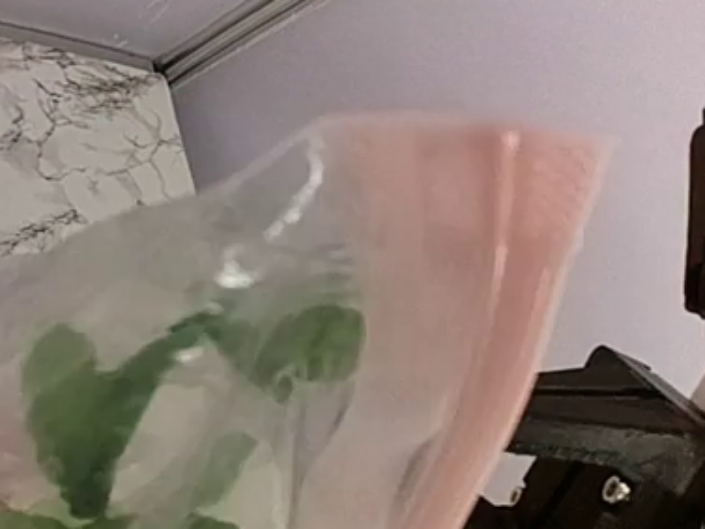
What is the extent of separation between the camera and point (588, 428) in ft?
0.42

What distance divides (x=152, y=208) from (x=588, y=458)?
0.50m

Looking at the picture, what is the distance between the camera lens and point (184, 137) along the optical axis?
72.8cm

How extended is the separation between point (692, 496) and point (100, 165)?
553mm

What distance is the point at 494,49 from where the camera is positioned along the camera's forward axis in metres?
0.57

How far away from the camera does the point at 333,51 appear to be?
2.111 feet

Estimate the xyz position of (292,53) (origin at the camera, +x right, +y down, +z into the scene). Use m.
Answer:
(-0.063, -0.231, 0.664)

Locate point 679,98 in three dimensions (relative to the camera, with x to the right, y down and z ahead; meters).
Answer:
(0.293, -0.149, 0.502)

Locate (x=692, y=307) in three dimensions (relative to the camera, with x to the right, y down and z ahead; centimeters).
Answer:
(8.7, 1.0, 14.6)

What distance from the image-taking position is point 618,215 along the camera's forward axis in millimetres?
532

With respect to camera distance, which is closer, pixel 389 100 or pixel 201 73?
pixel 389 100

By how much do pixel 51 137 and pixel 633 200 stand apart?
521 millimetres

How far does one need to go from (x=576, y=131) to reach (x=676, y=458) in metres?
0.47

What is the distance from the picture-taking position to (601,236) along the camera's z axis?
0.54 meters

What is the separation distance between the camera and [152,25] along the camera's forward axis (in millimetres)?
624

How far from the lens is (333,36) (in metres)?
0.64

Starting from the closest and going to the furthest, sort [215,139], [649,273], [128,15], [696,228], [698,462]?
[698,462], [696,228], [649,273], [128,15], [215,139]

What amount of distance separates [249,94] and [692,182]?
60.1 cm

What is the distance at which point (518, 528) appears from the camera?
15.2 cm

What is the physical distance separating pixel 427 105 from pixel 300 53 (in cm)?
15.9

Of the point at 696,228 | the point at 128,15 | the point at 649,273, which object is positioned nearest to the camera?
the point at 696,228

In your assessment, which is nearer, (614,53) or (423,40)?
(614,53)

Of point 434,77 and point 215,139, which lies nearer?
point 434,77
